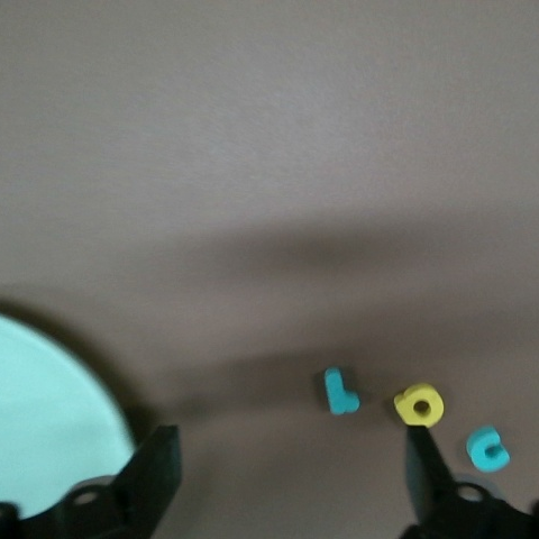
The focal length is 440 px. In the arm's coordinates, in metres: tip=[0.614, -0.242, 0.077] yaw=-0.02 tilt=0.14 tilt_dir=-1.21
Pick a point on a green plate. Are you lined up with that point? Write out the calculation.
Green plate: pixel (40, 427)
Where the gripper would land: (294, 352)
Gap right in the picture ~ -0.140 m
Gap up in the picture ~ -0.035 m
Picture right, in the arm's axes = (cos(yaw), sin(yaw)) = (cos(-0.02), sin(-0.02)) = (1.000, -0.020)
Picture up, in the arm's axes = (-sin(yaw), cos(yaw)) = (0.020, 1.000)
Move = gap right * picture right + gap up * picture up = -0.140 * (1.000, -0.020) + (-0.035) * (0.020, 1.000) = (-0.141, -0.032) m
New position = tip + move = (0.614, -0.242) + (-0.141, -0.032) = (0.473, -0.274) m
Distance to move = sqrt((-0.141)**2 + (-0.032)**2) = 0.145 m
Lined up (within 0.02 m)? 0.145 >= 0.02, so no
